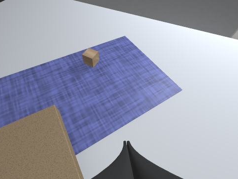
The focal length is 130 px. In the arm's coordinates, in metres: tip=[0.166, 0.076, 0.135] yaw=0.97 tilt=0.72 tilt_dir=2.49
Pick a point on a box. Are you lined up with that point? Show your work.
Box: at (21, 151)
Spot straight below the gripper: (119, 156)
Error right in the picture ~ -0.124 m
Error up in the picture ~ 0.001 m
Picture right, in the arm's axes = (cos(yaw), sin(yaw)) = (cos(0.97), sin(0.97)) = (0.565, 0.825)
Picture up, in the arm's axes = (-sin(yaw), cos(yaw)) = (-0.825, 0.565)
Move = error right * picture right + error up * picture up = -0.124 * (0.565, 0.825) + 0.001 * (-0.825, 0.565) = (-0.071, -0.102) m
New position = tip + move = (0.166, 0.076) + (-0.071, -0.102) = (0.095, -0.026) m
Distance to move = sqrt((-0.071)**2 + (-0.102)**2) = 0.124 m
Lined up (within 0.02 m)? 0.124 >= 0.02, so no
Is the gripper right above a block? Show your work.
Block: at (90, 57)
Spot straight below the gripper: (119, 156)
Error right in the picture ~ -0.056 m
Error up in the picture ~ 0.174 m
Picture right, in the arm's axes = (cos(yaw), sin(yaw)) = (cos(0.97), sin(0.97)) = (0.565, 0.825)
Picture up, in the arm's axes = (-sin(yaw), cos(yaw)) = (-0.825, 0.565)
Move = error right * picture right + error up * picture up = -0.056 * (0.565, 0.825) + 0.174 * (-0.825, 0.565) = (-0.175, 0.052) m
New position = tip + move = (0.166, 0.076) + (-0.175, 0.052) = (-0.009, 0.128) m
Distance to move = sqrt((-0.175)**2 + 0.052**2) = 0.183 m
Lined up (within 0.02 m)? 0.183 >= 0.02, so no
